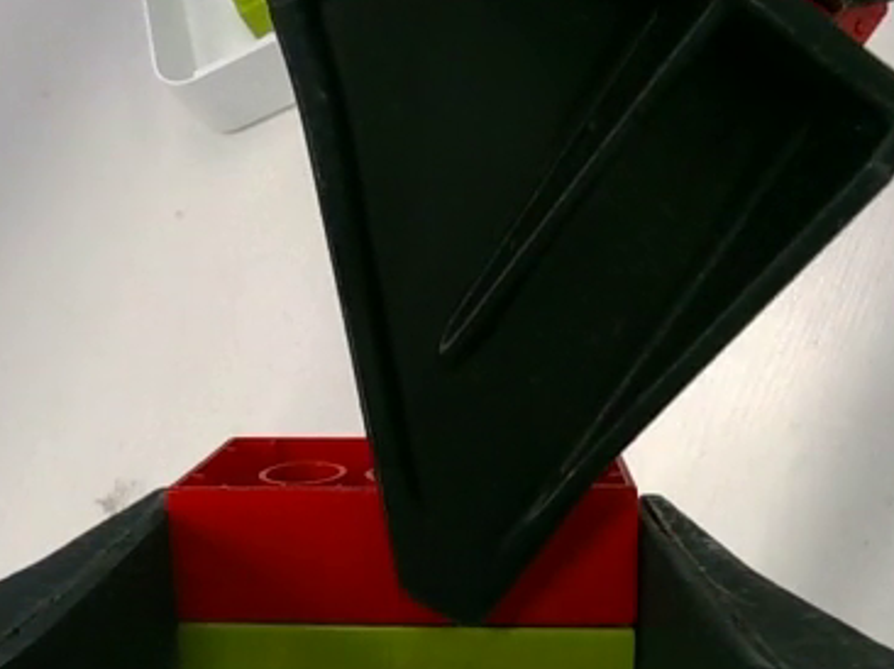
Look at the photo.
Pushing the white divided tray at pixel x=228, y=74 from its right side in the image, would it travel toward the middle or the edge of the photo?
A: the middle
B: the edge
B

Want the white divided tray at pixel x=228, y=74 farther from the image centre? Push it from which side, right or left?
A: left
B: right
B

